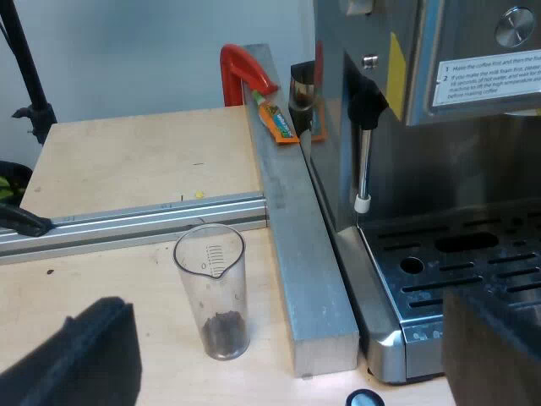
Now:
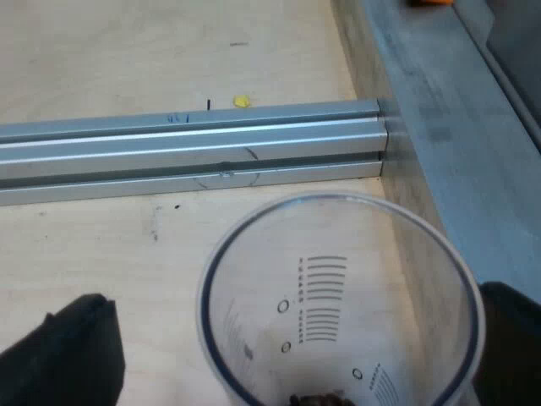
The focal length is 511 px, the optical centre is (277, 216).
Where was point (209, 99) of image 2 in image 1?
[182, 195]
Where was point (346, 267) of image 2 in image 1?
[222, 249]
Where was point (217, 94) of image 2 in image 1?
[186, 192]
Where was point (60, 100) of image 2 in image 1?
[102, 201]
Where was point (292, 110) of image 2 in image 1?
[221, 198]
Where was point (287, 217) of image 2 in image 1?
[199, 232]
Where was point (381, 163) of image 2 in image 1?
[266, 221]
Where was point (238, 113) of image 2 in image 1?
[195, 201]
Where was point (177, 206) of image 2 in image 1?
[166, 248]
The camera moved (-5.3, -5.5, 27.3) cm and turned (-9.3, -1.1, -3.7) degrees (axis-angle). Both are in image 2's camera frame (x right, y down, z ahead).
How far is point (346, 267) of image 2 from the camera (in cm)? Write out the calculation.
Same point in image 1: (222, 249)
Lens distortion: small
With the camera's turn undone = (222, 249) rotated by (9.3, 1.1, 3.7) degrees = (232, 163)
Disparity in x = 232 − 346 = -114 px
Pixels from centre = 232 − 277 = -45 px
Depth = (focal length × move right − pixels from centre × move ahead) ÷ disparity = (511 × (-5.3) − (-45) × 27.3) ÷ (-114) = (-2708.3 − (-1228.5)) ÷ (-114) = -1479.8 ÷ (-114) = 13.0 cm
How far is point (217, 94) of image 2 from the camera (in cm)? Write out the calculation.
Same point in image 1: (186, 192)
Lens distortion: small
With the camera's turn undone = (186, 192) rotated by (9.3, 1.1, 3.7) degrees = (199, 102)
Disparity in x = 199 − 217 = -18 px
Pixels from centre = 199 − 277 = -78 px
Depth = (focal length × move right − pixels from centre × move ahead) ÷ disparity = (511 × (-5.3) − (-78) × 27.3) ÷ (-18) = (-2708.3 − (-2129.4)) ÷ (-18) = -578.9 ÷ (-18) = 32.2 cm
